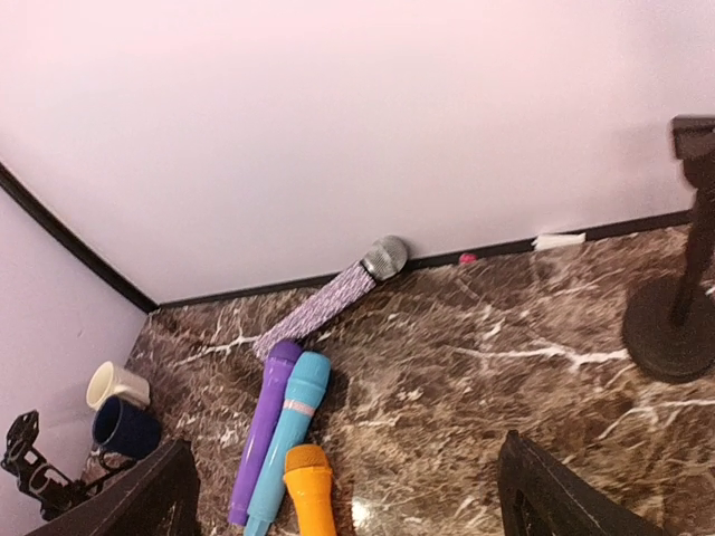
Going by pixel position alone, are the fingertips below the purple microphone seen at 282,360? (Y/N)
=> Y.
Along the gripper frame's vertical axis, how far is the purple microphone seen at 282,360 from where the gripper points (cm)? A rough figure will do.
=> The TCP, moving up or down in the gripper frame to center on the purple microphone seen at 282,360, needs to go 20 cm down.
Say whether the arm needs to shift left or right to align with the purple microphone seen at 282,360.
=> With the gripper as reference, the purple microphone seen at 282,360 sits to the left.
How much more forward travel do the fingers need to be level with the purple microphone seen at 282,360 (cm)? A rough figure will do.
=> For the fingertips to be even with the purple microphone seen at 282,360, the arm must advance 29 cm.
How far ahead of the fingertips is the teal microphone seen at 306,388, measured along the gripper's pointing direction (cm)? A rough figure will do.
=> The fingertips would draw even with the teal microphone seen at 306,388 after a forward move of 25 cm.
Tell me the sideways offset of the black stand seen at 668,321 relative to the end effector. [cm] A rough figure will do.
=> To line the gripper up with the black stand seen at 668,321, it needs to move 30 cm right.
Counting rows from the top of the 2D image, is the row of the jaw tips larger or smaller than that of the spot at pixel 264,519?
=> The row number is smaller for the jaw tips.
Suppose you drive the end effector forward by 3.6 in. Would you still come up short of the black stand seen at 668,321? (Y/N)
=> Y.
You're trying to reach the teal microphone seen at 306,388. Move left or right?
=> With respect to the fingers, the teal microphone seen at 306,388 is located on the left.
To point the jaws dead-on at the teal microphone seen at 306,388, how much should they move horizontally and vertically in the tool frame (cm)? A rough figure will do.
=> To center the teal microphone seen at 306,388 on the tool axis, the gripper moves 5 cm left and 21 cm down.
